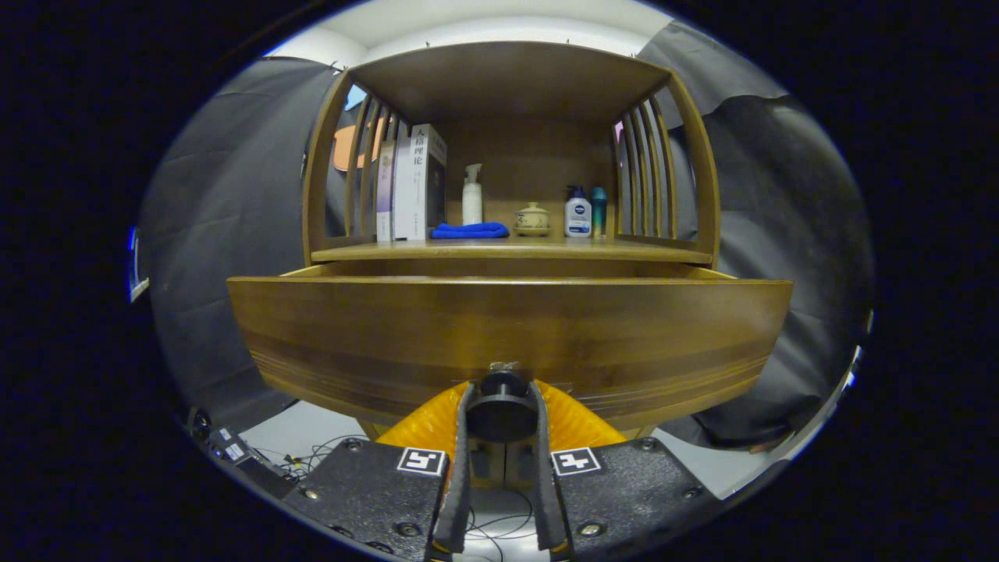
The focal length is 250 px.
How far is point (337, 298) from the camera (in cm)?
13.3
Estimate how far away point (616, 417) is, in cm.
15.5
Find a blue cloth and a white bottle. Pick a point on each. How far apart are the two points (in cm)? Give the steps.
Blue cloth: pixel (487, 229), depth ≈ 48.3 cm
White bottle: pixel (473, 190), depth ≈ 56.5 cm
Offset across the image ≈ 14.3 cm
Depth offset = 56.5 − 48.3 = 8.2 cm
Straight-line distance = √(offset across the image² + depth offset²) = √(14.3² + 8.2²) = 16.5 cm
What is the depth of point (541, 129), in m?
0.55
